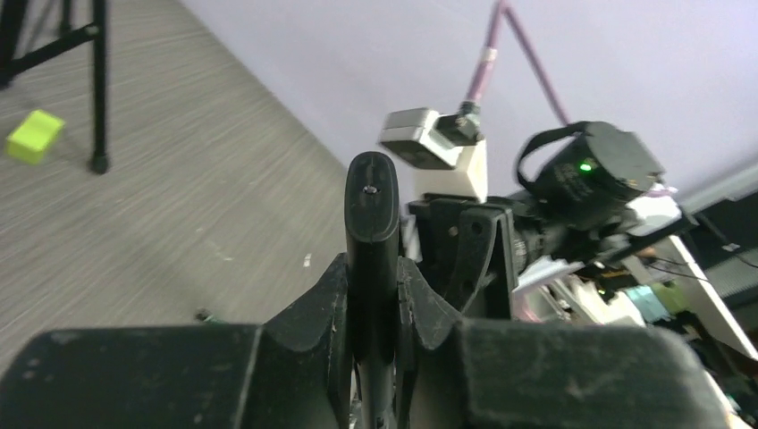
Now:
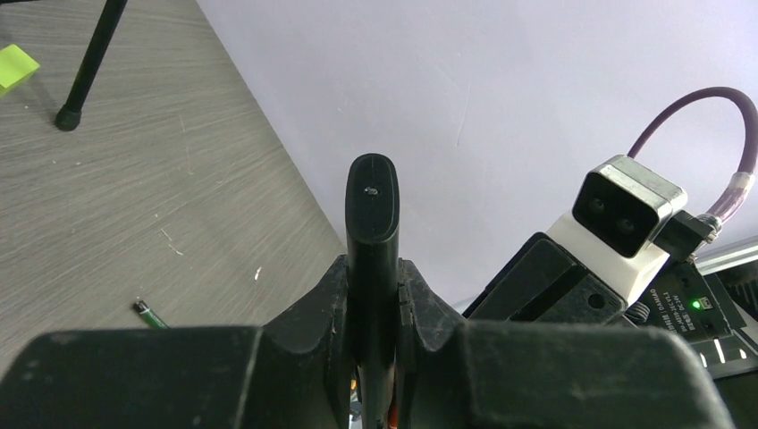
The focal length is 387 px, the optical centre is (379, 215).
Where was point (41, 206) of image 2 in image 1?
[98, 247]
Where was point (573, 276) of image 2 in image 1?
moved
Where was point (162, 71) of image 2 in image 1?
[174, 92]
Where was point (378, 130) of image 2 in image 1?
[396, 89]
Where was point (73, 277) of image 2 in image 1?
[140, 302]
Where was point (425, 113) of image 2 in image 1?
[440, 59]
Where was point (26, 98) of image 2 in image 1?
[62, 154]
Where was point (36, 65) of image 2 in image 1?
[60, 122]
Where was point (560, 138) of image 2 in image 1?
[595, 44]
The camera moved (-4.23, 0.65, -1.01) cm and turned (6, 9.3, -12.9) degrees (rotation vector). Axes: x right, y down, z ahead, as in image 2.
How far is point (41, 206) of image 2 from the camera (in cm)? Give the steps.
Match in image 1: (98, 247)
Lens distortion: small
Corrected for the turn = (98, 247) rotated by (-6, -9.3, 12.9) degrees = (-19, 214)
Shift in x = -19 - 41 = -60 px
Pixels from centre = -19 - 379 = -398 px
Depth = (focal length × move right - pixels from centre × move ahead) / shift = (387 × (-4.23) - (-398) × (-1.01)) / (-60) = (-1637.01 - 401.98) / (-60) = -2038.99 / (-60) = 34.0 cm
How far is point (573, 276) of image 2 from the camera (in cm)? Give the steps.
Match in image 1: it moved, so can't triangulate
Depth ≈ 20.9 cm
